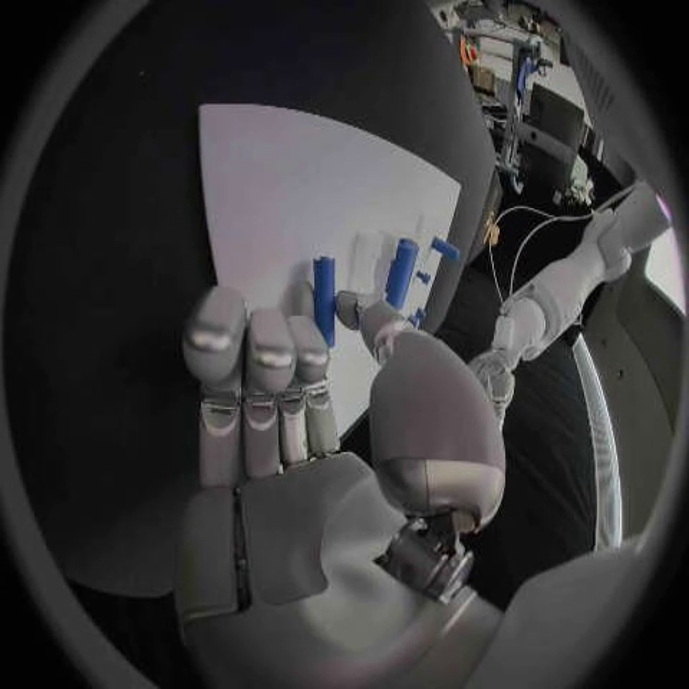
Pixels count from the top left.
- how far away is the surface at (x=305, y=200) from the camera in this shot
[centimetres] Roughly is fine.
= 10
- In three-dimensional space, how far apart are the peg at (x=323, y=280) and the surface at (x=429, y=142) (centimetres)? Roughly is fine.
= 18
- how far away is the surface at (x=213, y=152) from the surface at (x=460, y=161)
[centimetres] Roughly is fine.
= 35
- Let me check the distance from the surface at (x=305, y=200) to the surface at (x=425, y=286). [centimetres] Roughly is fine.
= 31
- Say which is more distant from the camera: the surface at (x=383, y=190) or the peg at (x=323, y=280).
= surface at (x=383, y=190)
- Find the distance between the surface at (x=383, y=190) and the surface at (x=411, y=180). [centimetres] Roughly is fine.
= 5
